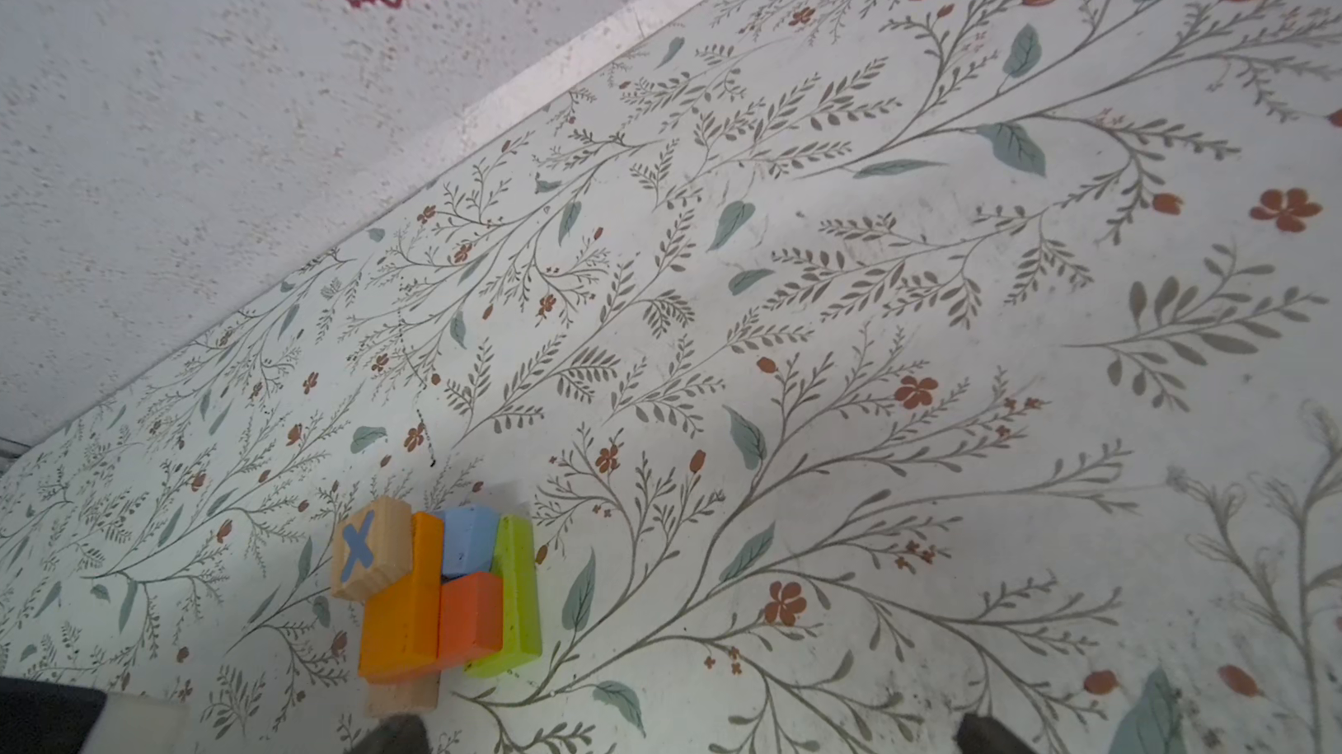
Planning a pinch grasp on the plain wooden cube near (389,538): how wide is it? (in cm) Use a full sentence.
The physical width of the plain wooden cube near (389,538) comes out to 3 cm.
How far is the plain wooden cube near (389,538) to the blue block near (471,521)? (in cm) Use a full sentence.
Measured in 3D, the distance from the plain wooden cube near (389,538) to the blue block near (471,521) is 3 cm.
